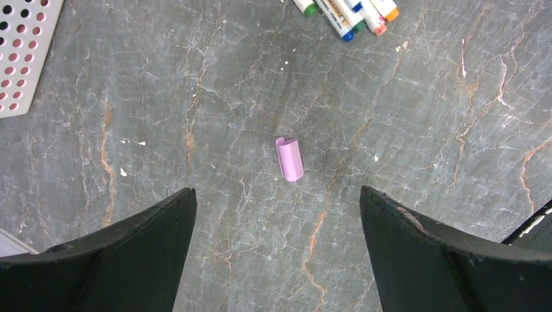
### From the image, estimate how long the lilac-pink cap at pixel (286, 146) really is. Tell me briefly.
The estimate for the length of the lilac-pink cap at pixel (286, 146) is 1.6 inches.

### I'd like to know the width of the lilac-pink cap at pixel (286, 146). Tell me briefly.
Side to side, the width of the lilac-pink cap at pixel (286, 146) is about 0.9 inches.

